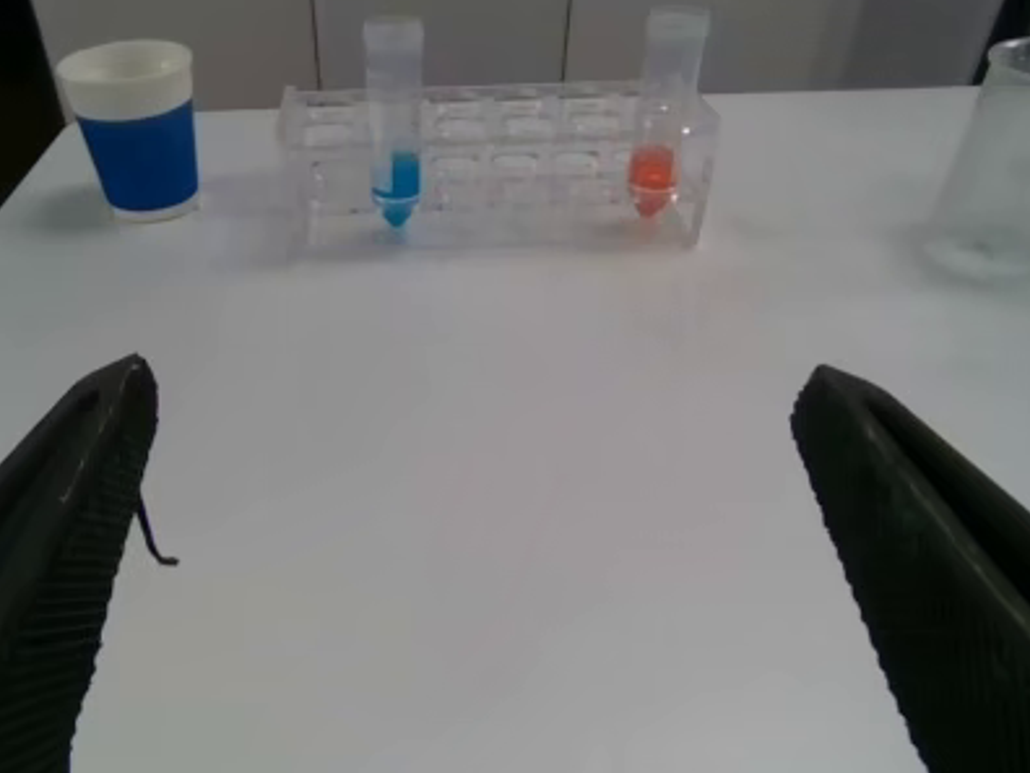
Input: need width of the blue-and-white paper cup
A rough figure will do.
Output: about 63 mm
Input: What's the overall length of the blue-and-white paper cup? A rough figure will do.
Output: about 107 mm
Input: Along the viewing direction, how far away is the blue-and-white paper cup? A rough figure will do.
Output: about 488 mm
